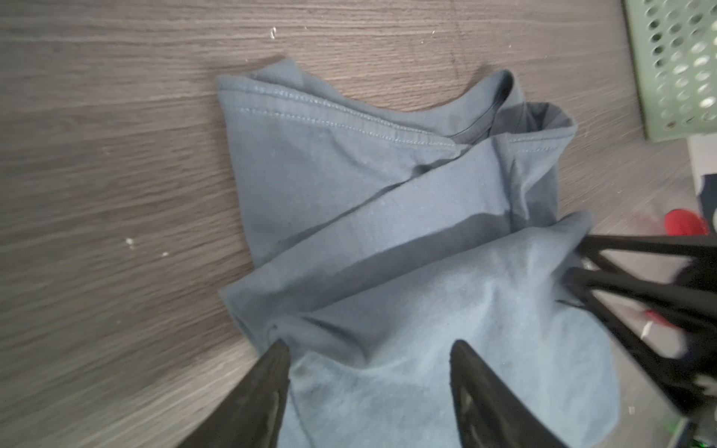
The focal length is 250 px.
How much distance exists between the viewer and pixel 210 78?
114 mm

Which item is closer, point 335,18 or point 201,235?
point 201,235

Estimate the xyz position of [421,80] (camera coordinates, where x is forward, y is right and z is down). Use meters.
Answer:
(0.167, 0.036, -0.083)

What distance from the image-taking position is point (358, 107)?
0.463 ft

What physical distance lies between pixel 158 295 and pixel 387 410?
0.370 ft

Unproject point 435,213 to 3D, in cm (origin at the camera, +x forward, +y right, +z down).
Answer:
(15.2, 4.2, -0.1)

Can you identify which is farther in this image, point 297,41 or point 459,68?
point 459,68

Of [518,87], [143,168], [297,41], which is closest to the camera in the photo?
[143,168]

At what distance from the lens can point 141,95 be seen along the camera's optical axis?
0.338 feet

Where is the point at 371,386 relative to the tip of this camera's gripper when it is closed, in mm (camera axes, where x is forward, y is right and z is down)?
(22, 3, 24)

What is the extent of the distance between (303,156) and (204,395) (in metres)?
0.110

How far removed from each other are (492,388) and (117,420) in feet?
0.447

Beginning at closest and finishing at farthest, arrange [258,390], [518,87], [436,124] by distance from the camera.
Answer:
[258,390], [436,124], [518,87]

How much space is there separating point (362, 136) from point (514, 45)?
0.179 metres

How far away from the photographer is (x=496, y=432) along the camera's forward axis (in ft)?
0.207

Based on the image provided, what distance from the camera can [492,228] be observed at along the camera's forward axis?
172mm

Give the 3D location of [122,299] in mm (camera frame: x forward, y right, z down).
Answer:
(98, -96, 31)

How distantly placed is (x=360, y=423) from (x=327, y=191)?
0.105 metres

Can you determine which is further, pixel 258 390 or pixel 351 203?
pixel 351 203

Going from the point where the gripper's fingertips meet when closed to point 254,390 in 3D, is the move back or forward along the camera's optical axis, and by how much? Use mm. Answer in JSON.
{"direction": "back", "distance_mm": 26}

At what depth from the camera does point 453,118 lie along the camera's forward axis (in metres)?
0.176

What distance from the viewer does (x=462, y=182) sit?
0.160 metres

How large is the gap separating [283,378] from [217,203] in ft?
0.243

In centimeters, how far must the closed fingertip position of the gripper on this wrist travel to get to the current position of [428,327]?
3.9

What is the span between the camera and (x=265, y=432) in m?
0.077

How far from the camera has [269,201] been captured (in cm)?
12.1

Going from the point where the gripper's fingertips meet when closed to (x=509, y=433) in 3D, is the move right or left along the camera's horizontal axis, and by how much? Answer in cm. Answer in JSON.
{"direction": "right", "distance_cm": 3.4}
